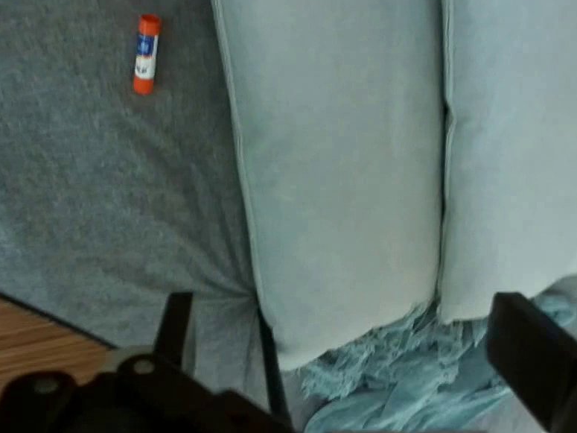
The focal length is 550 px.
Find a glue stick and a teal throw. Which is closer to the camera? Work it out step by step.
Glue stick: pixel (146, 54), depth ~ 73.3 cm
Teal throw: pixel (408, 384), depth ~ 115.4 cm
Comparison: 73.3 < 115.4
Answer: glue stick
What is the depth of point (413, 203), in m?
0.81
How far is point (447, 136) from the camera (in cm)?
78.3
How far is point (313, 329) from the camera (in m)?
0.89
